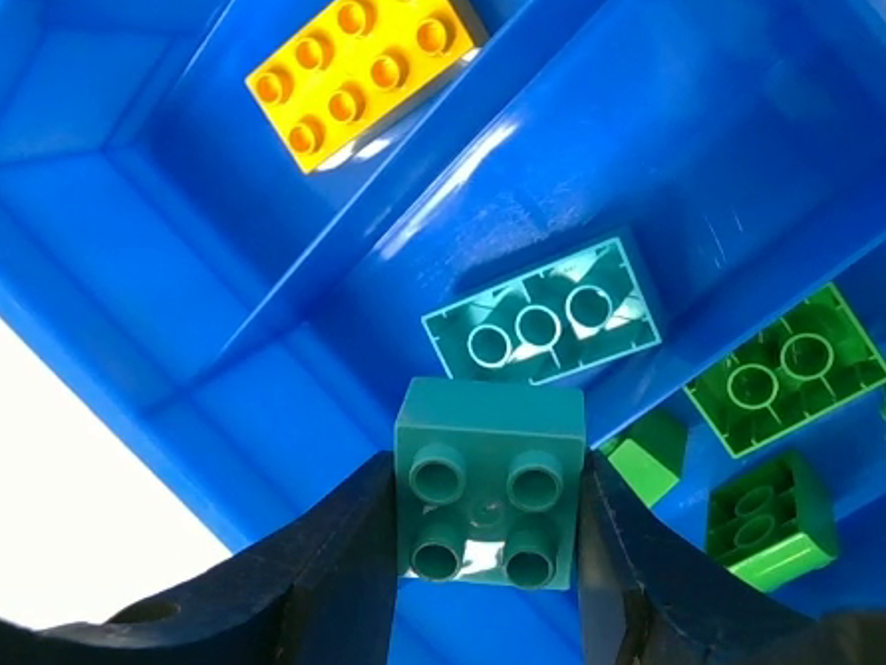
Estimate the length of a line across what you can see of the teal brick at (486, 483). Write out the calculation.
Actual size ≈ 3.6 cm
Endpoints: (479, 582), (494, 384)
Size in pixels = √((494 - 479)² + (582 - 384)²) = 199 px
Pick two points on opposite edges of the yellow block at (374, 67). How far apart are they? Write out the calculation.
Actual size ≈ 3.2 cm
Endpoints: (327, 8), (405, 105)
Size in pixels = √((405 - 327)² + (105 - 8)²) = 124 px
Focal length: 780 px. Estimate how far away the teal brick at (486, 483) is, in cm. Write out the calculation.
Distance = focal length · actual size / size in pixels = 780 · 3.6 / 199 = 14.1 cm
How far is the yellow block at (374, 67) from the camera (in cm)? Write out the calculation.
Distance = focal length · actual size / size in pixels = 780 · 3.2 / 124 = 20.1 cm
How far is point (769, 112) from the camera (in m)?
0.21
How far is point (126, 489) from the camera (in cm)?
32.8
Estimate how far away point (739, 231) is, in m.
0.22
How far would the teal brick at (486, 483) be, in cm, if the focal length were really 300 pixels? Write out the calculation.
Distance = focal length · actual size / size in pixels = 300 · 3.6 / 199 = 5.4 cm
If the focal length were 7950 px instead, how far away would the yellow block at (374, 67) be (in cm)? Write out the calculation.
Distance = focal length · actual size / size in pixels = 7950 · 3.2 / 124 = 205.2 cm
